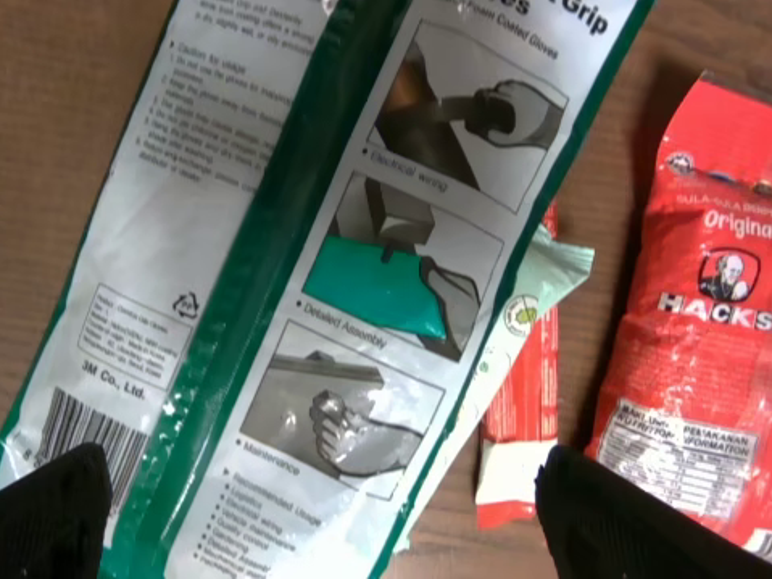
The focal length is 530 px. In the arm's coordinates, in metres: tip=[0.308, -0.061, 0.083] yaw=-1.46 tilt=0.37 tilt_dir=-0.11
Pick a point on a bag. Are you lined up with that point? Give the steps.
Bag: pixel (711, 418)
Where the gripper would land: (299, 389)
Offset right in the image ≈ 0.133 m
Offset up in the image ≈ -0.014 m
Image right, in the arm's axes = (cos(yaw), sin(yaw)) = (cos(-1.46), sin(-1.46)) = (0.111, -0.994)
Image up, in the arm's axes = (-sin(yaw), cos(yaw)) = (0.994, 0.111)
Move = offset right × image right + offset up × image up = 0.133 × (0.111, -0.994) + (-0.014) × (0.994, 0.111) = (0.001, -0.134) m
Goal = tip + move = (0.308, -0.061) + (0.001, -0.134) = (0.309, -0.195) m
Distance to move = √(0.001² + (-0.134)²) = 0.134 m
Lined up (within 0.02 m)? 0.134 ≥ 0.02, so no
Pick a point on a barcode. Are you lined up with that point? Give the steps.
Barcode: pixel (78, 424)
Where the gripper would land: (299, 389)
Offset right in the image ≈ -0.069 m
Offset up in the image ≈ -0.015 m
Image right, in the arm's axes = (cos(yaw), sin(yaw)) = (cos(-1.46), sin(-1.46)) = (0.111, -0.994)
Image up, in the arm's axes = (-sin(yaw), cos(yaw)) = (0.994, 0.111)
Move = offset right × image right + offset up × image up = -0.069 × (0.111, -0.994) + (-0.015) × (0.994, 0.111) = (-0.023, 0.067) m
Goal = tip + move = (0.308, -0.061) + (-0.023, 0.067) = (0.285, 0.006) m
Distance to move = √((-0.023)² + 0.067²) = 0.071 m
Lined up (within 0.02 m)? 0.071 ≥ 0.02, so no
